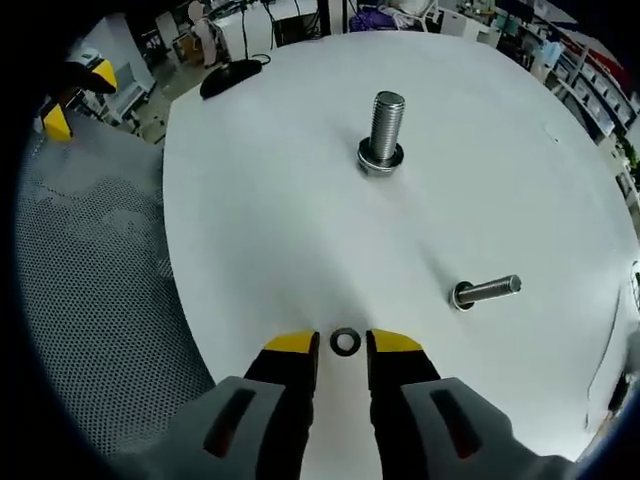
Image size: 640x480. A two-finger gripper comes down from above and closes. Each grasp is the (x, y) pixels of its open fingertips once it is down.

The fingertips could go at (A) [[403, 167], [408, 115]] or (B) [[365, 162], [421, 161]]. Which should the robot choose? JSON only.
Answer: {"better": "A", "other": "misses"}

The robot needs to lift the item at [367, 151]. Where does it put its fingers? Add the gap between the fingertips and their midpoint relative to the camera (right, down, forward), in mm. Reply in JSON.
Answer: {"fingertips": [[337, 130], [428, 141]], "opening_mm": 64, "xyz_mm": [33, -71, 128]}

